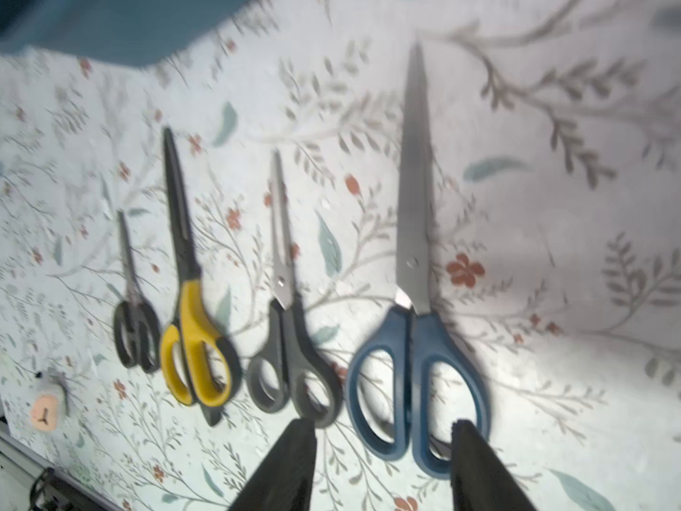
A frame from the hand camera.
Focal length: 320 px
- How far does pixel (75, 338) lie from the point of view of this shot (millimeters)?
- Somewhere near 349 millimeters.
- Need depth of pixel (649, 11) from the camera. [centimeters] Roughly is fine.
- That's 8 centimeters.
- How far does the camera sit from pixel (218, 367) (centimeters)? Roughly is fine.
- 23 centimeters or so.
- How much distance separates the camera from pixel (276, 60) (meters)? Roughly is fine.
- 0.16 meters or so.
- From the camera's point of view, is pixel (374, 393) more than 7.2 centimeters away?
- yes
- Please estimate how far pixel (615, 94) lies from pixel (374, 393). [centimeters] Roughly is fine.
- I get 15 centimeters.
